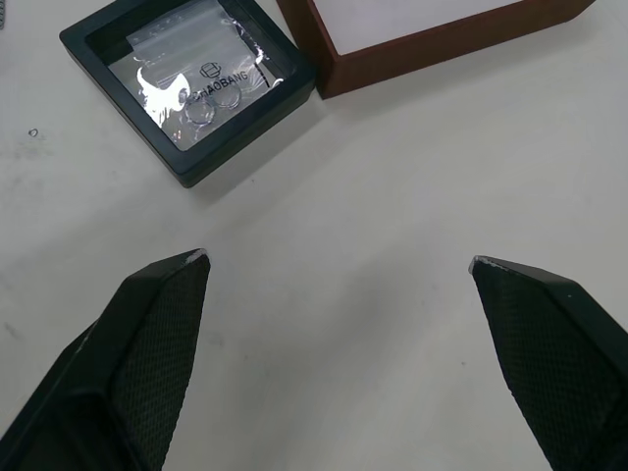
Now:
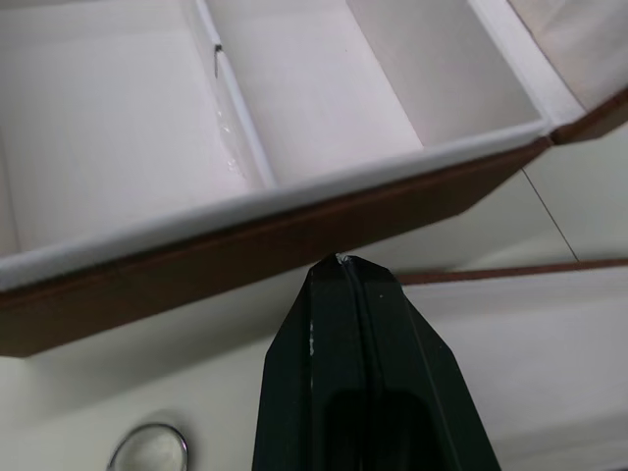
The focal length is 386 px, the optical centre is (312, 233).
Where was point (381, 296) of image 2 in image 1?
on the gripper
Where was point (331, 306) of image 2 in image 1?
on the gripper
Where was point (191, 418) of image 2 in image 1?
out of view
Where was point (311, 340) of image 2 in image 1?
on the gripper
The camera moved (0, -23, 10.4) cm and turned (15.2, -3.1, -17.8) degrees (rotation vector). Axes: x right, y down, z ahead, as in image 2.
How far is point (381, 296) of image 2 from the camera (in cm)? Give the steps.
In image 1: it moves with the camera, so can't triangulate
Depth by eye ≈ 7.1 cm
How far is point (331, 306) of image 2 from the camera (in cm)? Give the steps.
In image 1: it moves with the camera, so can't triangulate
Depth by eye ≈ 6.9 cm
